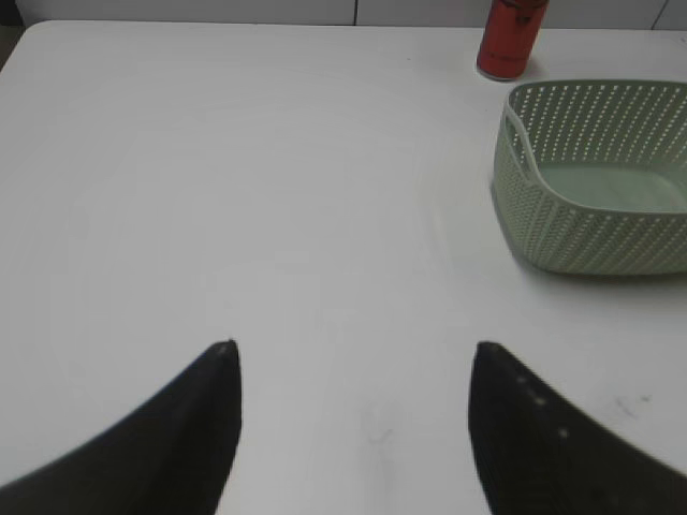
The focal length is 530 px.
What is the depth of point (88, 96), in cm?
56.2
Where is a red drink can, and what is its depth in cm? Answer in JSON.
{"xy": [512, 37], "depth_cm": 56.4}
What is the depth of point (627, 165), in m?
0.50
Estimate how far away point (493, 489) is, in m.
0.10
